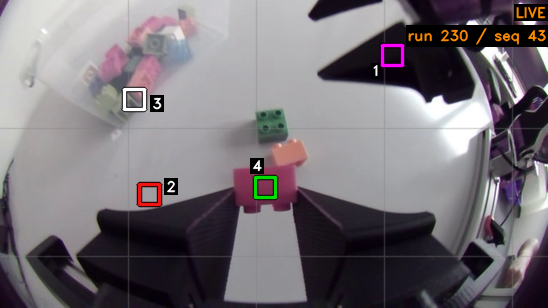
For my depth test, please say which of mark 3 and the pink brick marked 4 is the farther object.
mark 3
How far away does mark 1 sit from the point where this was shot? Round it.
around 9 cm
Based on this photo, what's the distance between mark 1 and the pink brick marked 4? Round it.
around 10 cm
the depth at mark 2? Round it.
around 19 cm
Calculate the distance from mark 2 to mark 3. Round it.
around 13 cm
